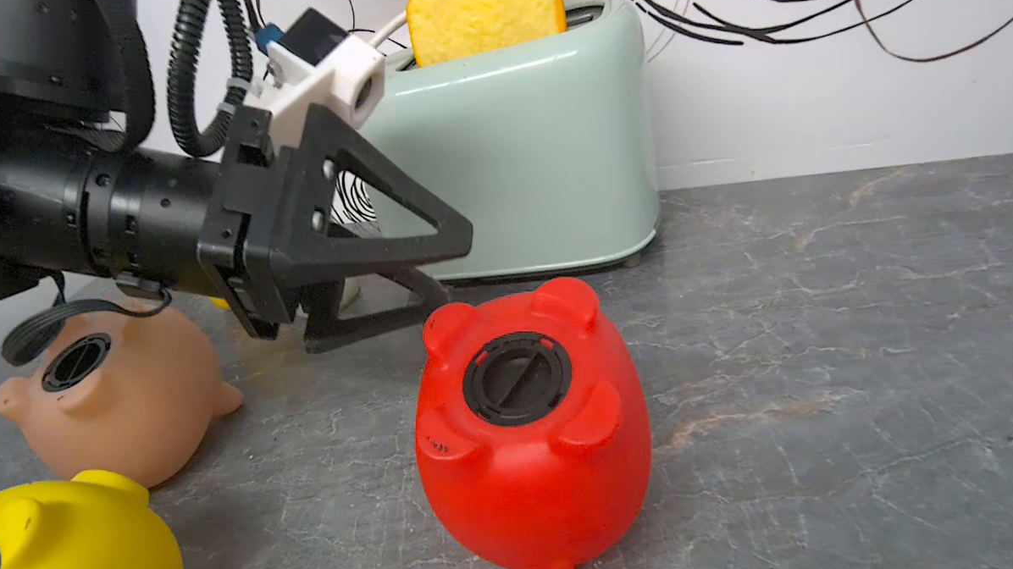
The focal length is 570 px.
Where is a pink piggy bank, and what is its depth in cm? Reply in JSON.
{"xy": [126, 391], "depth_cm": 33.2}
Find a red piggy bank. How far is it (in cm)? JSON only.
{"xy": [532, 412], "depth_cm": 21.2}
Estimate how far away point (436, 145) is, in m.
0.406
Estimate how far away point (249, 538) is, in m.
0.326
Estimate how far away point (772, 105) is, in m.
0.498
